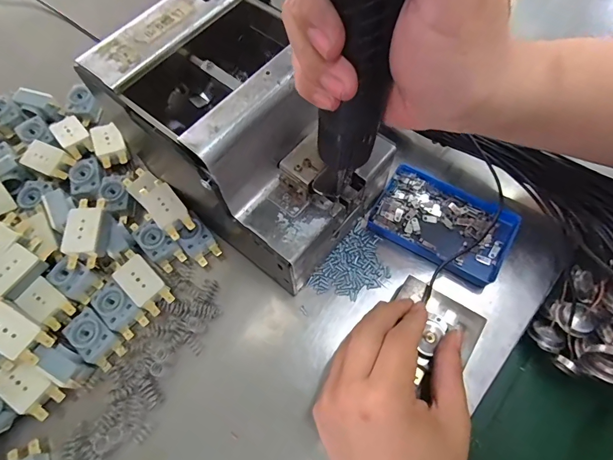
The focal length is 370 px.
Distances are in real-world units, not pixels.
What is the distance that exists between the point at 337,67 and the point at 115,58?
159 mm

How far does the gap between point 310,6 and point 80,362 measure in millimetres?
288

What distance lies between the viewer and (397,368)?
21.7cm

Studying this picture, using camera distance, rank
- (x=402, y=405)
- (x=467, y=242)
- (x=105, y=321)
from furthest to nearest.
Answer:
1. (x=467, y=242)
2. (x=105, y=321)
3. (x=402, y=405)

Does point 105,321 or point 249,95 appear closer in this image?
point 249,95

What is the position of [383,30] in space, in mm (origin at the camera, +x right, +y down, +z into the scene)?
(31, -79, 149)

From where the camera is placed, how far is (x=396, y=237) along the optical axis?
1.079 feet

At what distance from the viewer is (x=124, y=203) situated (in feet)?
1.12

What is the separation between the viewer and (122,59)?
0.23 meters

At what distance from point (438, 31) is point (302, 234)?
149 mm

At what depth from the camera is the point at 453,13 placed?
12.9 centimetres

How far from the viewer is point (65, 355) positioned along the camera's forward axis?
27.9 centimetres

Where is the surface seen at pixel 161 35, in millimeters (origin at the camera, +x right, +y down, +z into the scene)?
(-93, -125, 240)

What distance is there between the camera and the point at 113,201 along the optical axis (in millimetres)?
338

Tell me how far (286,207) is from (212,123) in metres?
0.08

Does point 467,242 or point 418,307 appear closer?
point 418,307

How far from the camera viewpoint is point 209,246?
32.6 cm

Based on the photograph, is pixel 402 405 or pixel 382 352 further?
pixel 382 352

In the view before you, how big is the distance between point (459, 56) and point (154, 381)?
288 millimetres

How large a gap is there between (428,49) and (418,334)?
0.552 feet

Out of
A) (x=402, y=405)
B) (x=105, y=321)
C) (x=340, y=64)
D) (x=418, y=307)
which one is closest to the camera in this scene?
(x=340, y=64)

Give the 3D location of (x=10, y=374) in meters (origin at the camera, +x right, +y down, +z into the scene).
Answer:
(-0.217, 0.106, 0.275)

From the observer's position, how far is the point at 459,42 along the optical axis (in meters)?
0.14
